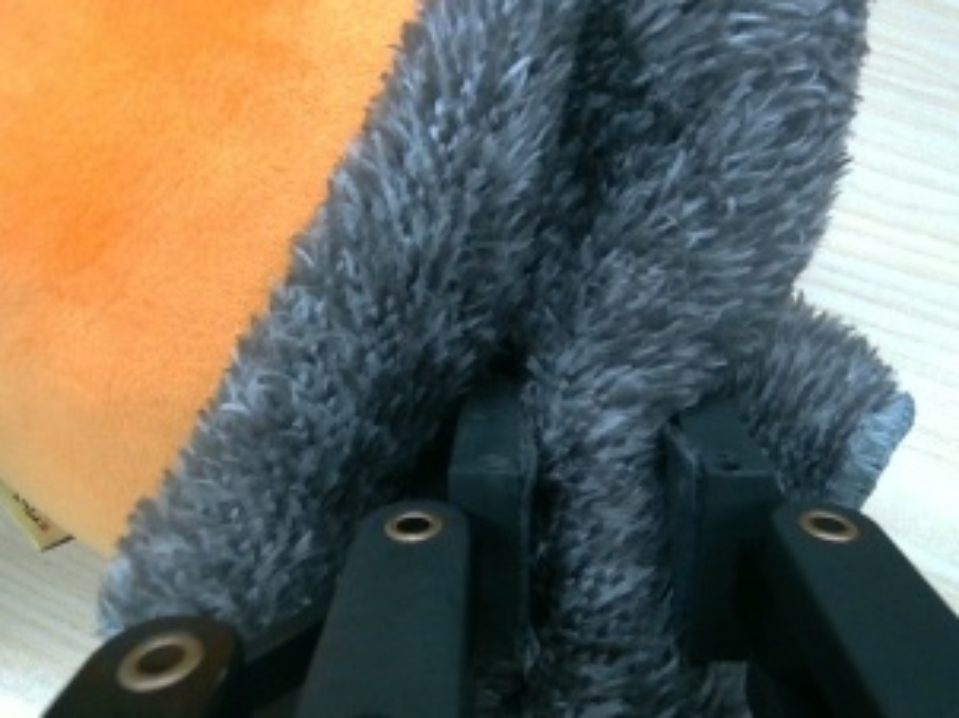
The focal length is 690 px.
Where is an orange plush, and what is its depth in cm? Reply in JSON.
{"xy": [87, 195], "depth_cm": 8.8}
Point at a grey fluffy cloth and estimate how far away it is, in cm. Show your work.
Pixel: (570, 223)
Endpoints: (313, 227), (865, 494)
Size in the image = sqrt((865 - 313)**2 + (494 - 227)**2) = 613 px
True size ~ 8.2 cm
Depth = focal length * true size / size in the image = 690 * 8.2 / 613 = 9.2 cm
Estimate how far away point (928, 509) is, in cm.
18.6
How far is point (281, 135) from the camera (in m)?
0.089
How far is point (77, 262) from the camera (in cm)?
8.8
